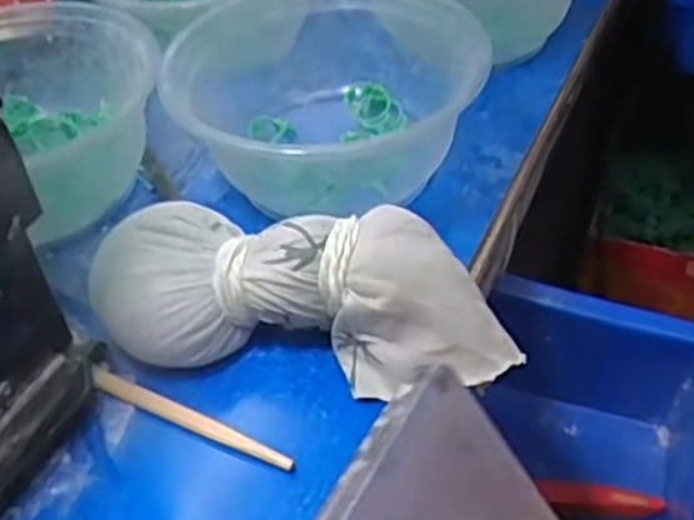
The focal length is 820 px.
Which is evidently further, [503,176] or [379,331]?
[503,176]

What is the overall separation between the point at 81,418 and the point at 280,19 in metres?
0.207

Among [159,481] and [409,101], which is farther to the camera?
[409,101]

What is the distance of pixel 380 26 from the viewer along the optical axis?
391 mm

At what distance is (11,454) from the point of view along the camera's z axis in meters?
0.268

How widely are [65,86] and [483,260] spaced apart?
221 mm

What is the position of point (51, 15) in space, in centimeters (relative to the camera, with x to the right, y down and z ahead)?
(-14.3, -11.8, 39.6)

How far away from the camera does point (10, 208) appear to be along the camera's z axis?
24.9 cm

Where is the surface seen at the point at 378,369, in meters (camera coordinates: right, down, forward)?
(0.011, 0.038, 0.289)

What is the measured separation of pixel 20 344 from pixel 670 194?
550 millimetres

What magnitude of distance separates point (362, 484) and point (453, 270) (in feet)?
0.487

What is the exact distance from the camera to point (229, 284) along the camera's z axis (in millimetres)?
286

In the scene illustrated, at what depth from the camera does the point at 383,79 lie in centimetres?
39.9

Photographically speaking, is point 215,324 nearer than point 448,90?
Yes

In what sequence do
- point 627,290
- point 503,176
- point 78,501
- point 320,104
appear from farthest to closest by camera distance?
point 627,290
point 320,104
point 503,176
point 78,501

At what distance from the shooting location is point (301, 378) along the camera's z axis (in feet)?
0.982

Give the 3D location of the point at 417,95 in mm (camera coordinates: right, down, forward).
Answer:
(33, -79, 389)

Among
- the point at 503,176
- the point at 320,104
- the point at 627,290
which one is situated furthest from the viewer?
the point at 627,290

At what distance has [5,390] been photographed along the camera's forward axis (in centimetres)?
27.6

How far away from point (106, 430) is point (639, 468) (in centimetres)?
26.8

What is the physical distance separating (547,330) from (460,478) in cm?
24.8

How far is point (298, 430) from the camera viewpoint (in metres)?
0.283

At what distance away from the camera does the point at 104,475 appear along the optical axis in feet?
0.915
